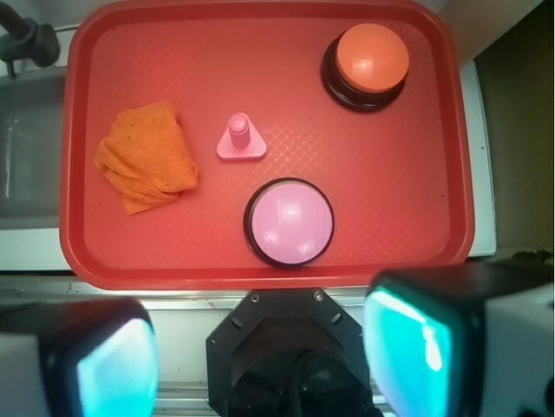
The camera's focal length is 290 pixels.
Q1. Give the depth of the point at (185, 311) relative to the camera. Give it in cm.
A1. Approx. 28.0 cm.

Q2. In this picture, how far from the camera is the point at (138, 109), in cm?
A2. Approx. 27.4 cm.

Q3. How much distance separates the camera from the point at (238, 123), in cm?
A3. Approx. 23.6 cm.

